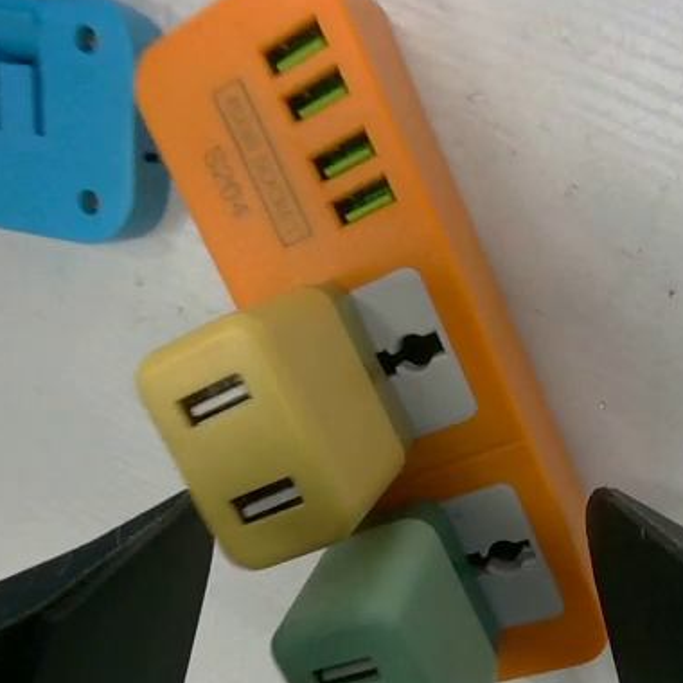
To shift a digital zoom from framing the orange socket strip to framing the green plug located at x=381, y=644, which horizontal direction must the view pan in the image, right or left?
Answer:
Right.
With x increasing to the right across the image, is the x-coordinate of the orange socket strip greater than that of the green plug located at x=381, y=644?
Answer:
No.
